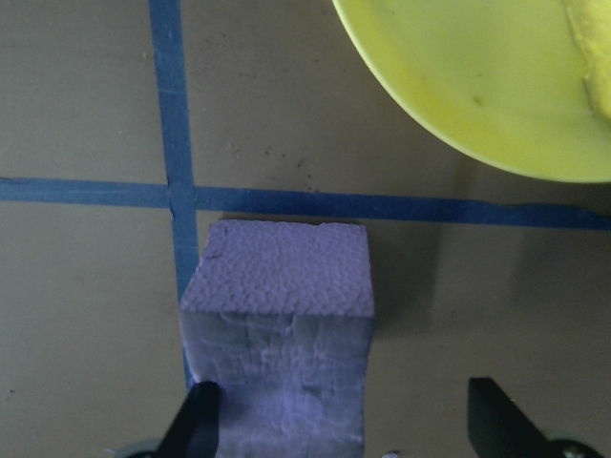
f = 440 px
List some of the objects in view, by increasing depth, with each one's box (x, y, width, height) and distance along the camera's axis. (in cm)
1. purple foam block: [180, 220, 193, 238], 12.2 cm
2. yellow plate: [334, 0, 277, 182], 14.5 cm

